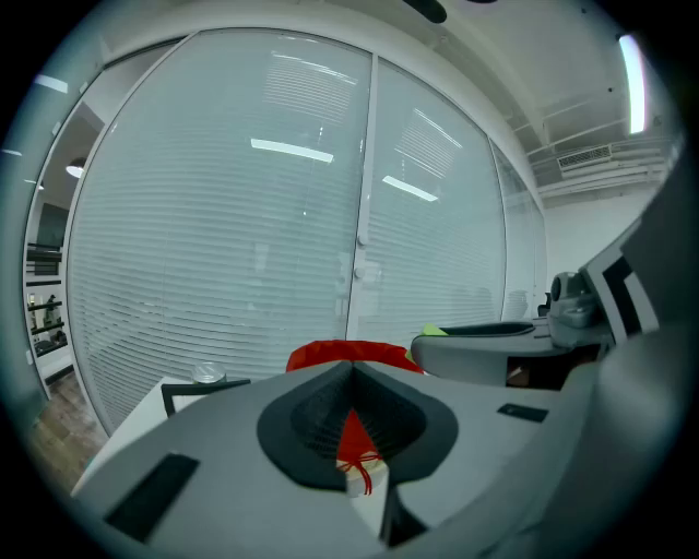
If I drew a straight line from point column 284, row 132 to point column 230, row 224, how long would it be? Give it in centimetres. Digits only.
31.6

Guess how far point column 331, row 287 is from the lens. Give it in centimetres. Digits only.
44.4

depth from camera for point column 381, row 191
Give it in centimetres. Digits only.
48.8

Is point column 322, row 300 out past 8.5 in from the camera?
Yes.

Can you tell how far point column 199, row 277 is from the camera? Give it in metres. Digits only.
0.322

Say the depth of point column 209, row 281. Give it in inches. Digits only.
13.1

